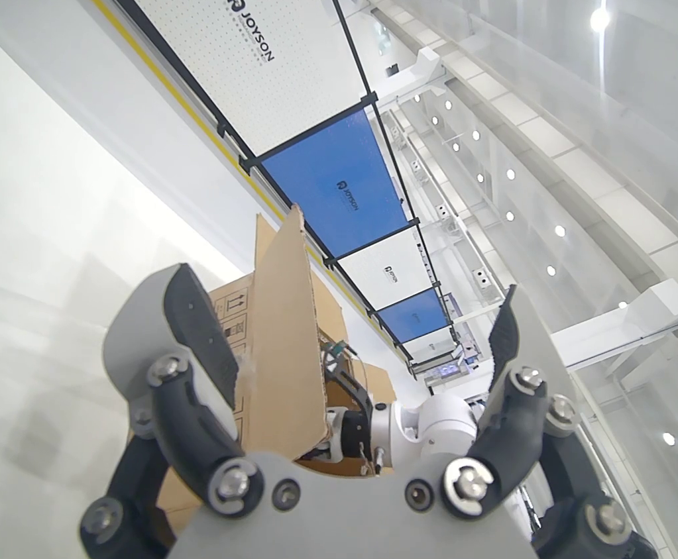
Comparing pixel column 208, row 98 and pixel column 505, row 53, the smaller distance from the camera belongs to pixel column 208, row 98.
Pixel column 364, row 181 and pixel column 208, row 98 sit about 1.39 m from each other.
From the look of it, pixel column 364, row 181 is 2.86 m from the camera.
From the lens, pixel column 195, row 63 is about 1.95 m away.
From the lens, pixel column 537, row 179 is about 8.20 m away.
Pixel column 646, row 525 has a depth from the camera of 6.06 m.
From the look of it, pixel column 637, row 82 is 5.56 m from the camera.
The Euclidean distance from pixel column 637, row 82 to pixel column 505, row 53 measures 3.80 m.
